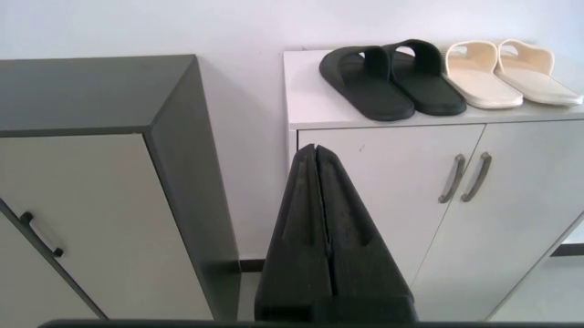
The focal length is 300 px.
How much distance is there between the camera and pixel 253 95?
0.65m

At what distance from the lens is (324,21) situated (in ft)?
1.86

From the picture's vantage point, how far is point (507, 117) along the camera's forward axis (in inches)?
15.26

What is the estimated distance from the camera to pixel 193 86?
562 mm

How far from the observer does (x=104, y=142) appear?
384mm

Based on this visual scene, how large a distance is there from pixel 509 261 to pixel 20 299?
1.01 meters

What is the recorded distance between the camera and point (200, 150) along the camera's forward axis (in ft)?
1.97

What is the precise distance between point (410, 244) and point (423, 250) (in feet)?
0.12

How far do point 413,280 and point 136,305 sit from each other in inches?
23.74

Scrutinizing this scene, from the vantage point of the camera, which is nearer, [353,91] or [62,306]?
[353,91]

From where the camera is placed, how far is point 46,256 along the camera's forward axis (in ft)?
1.73

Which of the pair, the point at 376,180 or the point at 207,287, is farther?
the point at 207,287

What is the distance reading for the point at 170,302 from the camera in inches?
24.84

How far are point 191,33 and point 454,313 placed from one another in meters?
0.92

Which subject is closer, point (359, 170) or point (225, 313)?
point (359, 170)

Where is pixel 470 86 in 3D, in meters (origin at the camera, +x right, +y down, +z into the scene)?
(0.266, -0.123, 0.442)

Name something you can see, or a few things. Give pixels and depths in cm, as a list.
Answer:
- wall (246, 137): 71.9 cm
- dark cabinet (91, 91): 44.9 cm
- black slippers (392, 73): 44.1 cm
- white cabinet (383, 182): 44.8 cm

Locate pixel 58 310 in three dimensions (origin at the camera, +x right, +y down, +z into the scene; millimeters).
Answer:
(-504, 307, 634)
